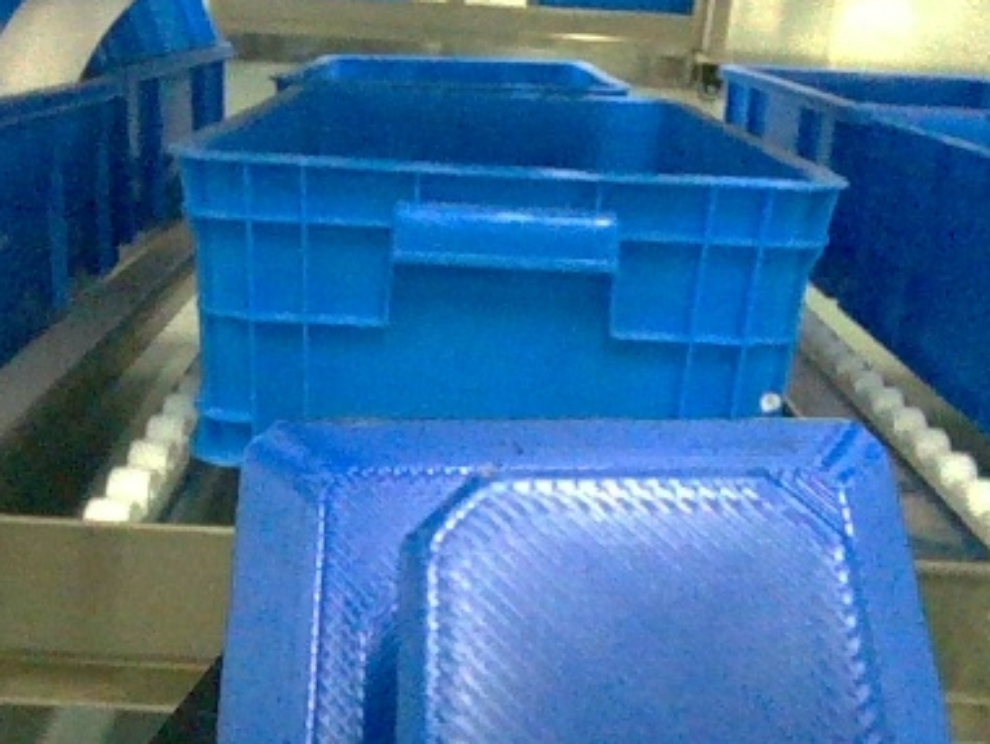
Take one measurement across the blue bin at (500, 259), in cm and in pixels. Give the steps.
True size ≈ 29.3 cm
Edge pixels: (200, 278), (823, 239)
Apparent size = √((823 − 200)² + (278 − 239)²) = 624 px
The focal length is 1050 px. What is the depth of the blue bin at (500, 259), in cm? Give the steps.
Depth = focal length × true size / apparent size = 1050 × 29.3 / 624 = 49.3 cm
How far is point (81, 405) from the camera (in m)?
0.621
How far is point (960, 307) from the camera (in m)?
0.674
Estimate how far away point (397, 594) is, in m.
0.060
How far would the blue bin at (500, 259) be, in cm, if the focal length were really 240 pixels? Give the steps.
Depth = focal length × true size / apparent size = 240 × 29.3 / 624 = 11.3 cm
